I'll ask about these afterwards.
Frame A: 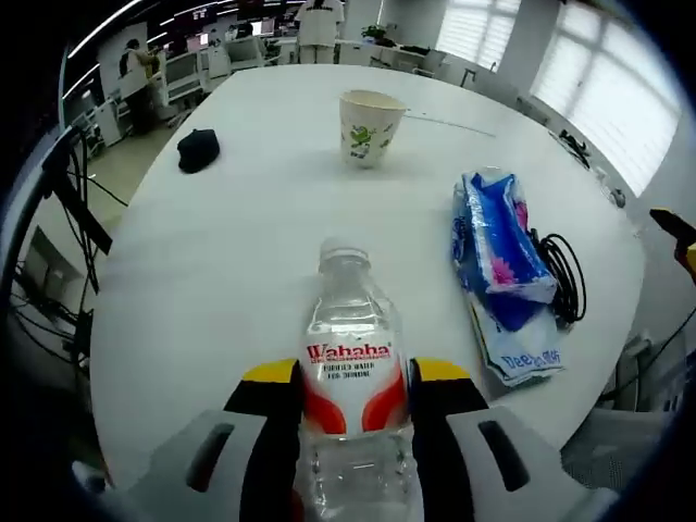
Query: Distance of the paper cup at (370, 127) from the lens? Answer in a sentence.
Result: The z-distance from the camera to the paper cup at (370, 127) is 21 cm.
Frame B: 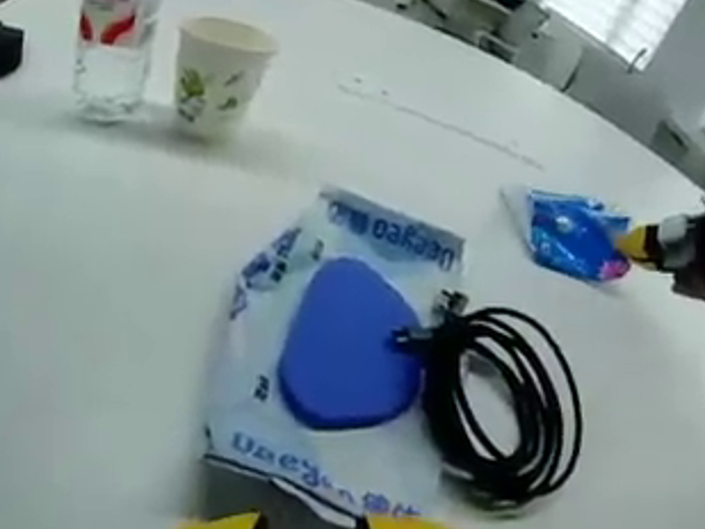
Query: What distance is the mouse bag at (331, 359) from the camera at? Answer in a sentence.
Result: In this image, the depth of the mouse bag at (331, 359) is roughly 24 cm.
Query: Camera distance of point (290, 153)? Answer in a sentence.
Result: By my estimate, point (290, 153) is 38 cm from the camera.
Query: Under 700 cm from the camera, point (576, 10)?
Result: Yes.
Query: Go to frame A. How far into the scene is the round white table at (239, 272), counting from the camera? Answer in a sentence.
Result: By my estimate, the round white table at (239, 272) is 17 cm from the camera.
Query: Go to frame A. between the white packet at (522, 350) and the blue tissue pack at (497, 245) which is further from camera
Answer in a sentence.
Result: Looking at the white packet at (522, 350) and the blue tissue pack at (497, 245), the one further back is the blue tissue pack.
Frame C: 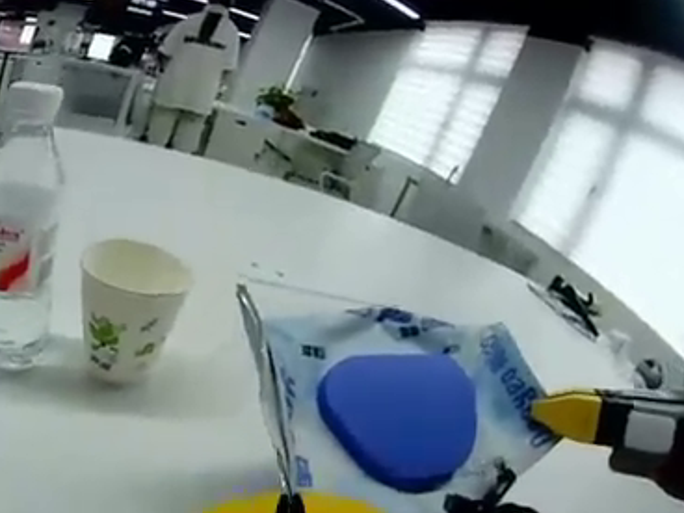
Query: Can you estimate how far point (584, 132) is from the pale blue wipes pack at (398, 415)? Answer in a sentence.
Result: A straight line from the pale blue wipes pack at (398, 415) to point (584, 132) would be 314 cm long.
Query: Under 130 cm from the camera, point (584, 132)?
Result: No.
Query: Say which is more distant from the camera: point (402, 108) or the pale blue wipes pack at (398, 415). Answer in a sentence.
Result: Ranking point (402, 108) and the pale blue wipes pack at (398, 415) by depth, the farther comes out as point (402, 108).
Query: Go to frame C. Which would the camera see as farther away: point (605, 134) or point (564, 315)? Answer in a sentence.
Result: Of the two, point (605, 134) and point (564, 315), the farther is point (605, 134).
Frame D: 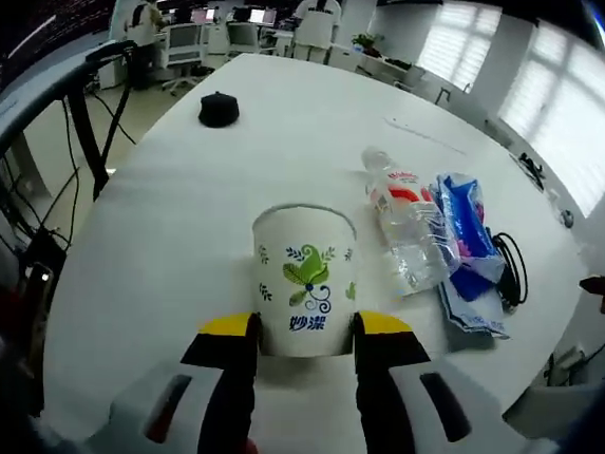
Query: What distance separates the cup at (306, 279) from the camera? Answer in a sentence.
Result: The image puts the cup at (306, 279) at a depth of 10 cm.
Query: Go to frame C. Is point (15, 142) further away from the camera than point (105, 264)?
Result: No.
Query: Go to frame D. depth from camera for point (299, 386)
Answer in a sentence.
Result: Relative to the camera, point (299, 386) sits at a depth of 12 cm.
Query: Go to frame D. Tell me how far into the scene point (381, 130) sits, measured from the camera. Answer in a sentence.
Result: Relative to the camera, point (381, 130) sits at a depth of 41 cm.
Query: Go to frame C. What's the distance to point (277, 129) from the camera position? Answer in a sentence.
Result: From the lens, point (277, 129) is about 331 cm away.
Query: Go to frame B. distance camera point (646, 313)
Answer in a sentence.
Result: The distance from the camera to point (646, 313) comes out to 45 cm.
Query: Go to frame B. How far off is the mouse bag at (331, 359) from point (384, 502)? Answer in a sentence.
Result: Going straight from point (384, 502) to the mouse bag at (331, 359) covers 8 cm.
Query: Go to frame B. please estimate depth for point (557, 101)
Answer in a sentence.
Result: The camera is separated from point (557, 101) by 104 cm.
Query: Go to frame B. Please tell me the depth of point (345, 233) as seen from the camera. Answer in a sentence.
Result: The distance from the camera to point (345, 233) is 31 cm.
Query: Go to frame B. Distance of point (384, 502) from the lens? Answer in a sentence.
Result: The estimated depth of point (384, 502) from the camera is 19 cm.
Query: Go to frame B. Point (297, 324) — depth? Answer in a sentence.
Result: The range from the camera to point (297, 324) is 24 cm.
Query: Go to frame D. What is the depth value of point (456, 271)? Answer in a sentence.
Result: The estimated depth of point (456, 271) from the camera is 19 cm.
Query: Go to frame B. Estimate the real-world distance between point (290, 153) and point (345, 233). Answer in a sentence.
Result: Between point (290, 153) and point (345, 233), the distance is 11 cm.
